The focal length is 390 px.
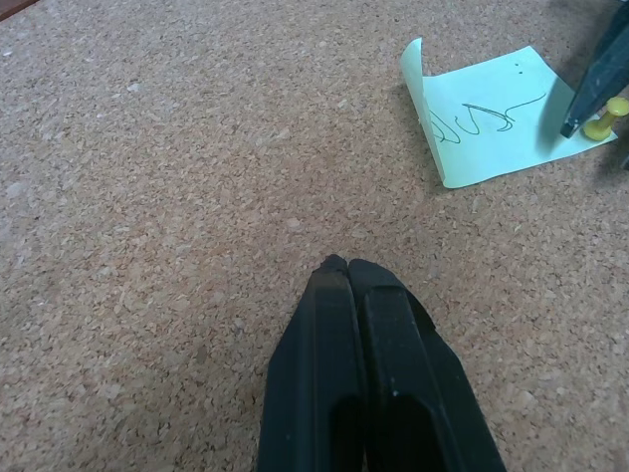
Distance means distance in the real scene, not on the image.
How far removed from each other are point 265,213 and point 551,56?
13.6cm

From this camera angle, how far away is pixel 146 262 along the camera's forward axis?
108 mm

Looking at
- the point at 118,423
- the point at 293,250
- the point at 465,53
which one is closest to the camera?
the point at 118,423

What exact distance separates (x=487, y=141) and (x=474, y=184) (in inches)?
0.79

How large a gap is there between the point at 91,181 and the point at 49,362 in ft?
0.186

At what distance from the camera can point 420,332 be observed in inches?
2.78

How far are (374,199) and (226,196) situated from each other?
0.149ft

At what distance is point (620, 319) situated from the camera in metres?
0.100

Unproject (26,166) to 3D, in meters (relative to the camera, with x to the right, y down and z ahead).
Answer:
(-0.094, -0.023, 0.126)

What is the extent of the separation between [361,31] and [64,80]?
0.395 feet

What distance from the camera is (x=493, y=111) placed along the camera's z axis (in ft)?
0.456

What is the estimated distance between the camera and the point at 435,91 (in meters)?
0.144

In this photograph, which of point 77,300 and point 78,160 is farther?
point 78,160

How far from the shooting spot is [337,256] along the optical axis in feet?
0.358

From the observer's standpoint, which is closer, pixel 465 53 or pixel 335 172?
pixel 335 172

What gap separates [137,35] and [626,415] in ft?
0.680

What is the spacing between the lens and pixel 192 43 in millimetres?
159

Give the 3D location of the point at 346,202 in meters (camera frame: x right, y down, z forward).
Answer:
(0.010, -0.010, 0.119)

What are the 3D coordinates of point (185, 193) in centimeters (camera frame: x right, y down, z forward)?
(-4.0, -1.3, 12.0)

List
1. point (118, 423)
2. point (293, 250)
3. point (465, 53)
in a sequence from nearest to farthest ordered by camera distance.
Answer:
point (118, 423), point (293, 250), point (465, 53)

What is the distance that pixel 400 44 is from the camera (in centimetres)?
16.0

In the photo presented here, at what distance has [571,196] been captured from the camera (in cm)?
12.0

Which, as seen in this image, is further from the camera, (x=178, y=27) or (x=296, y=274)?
(x=178, y=27)
